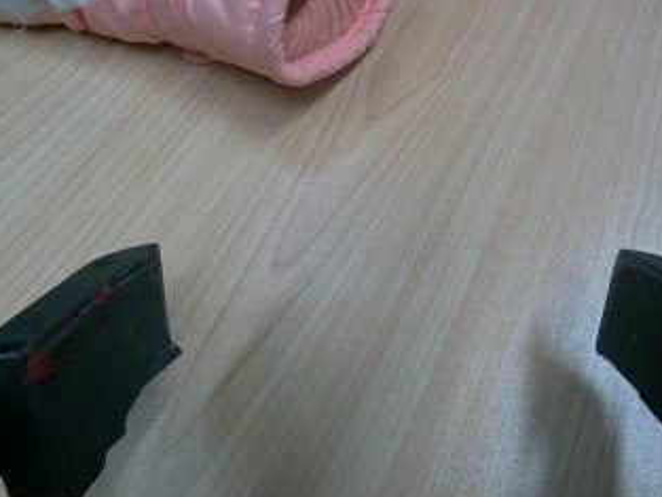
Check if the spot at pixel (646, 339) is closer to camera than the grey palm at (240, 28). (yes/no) Yes
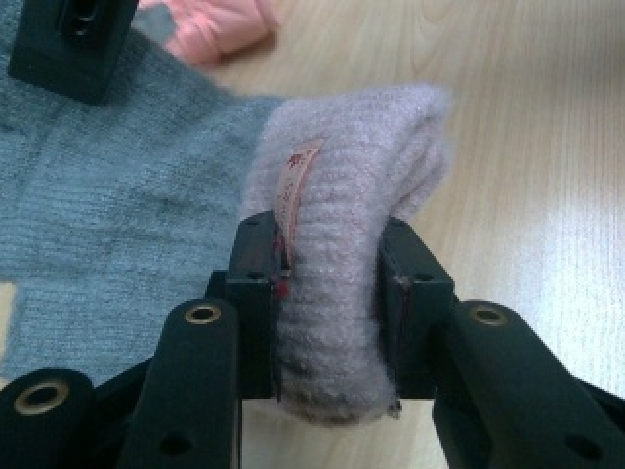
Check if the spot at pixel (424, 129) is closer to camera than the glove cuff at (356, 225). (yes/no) No
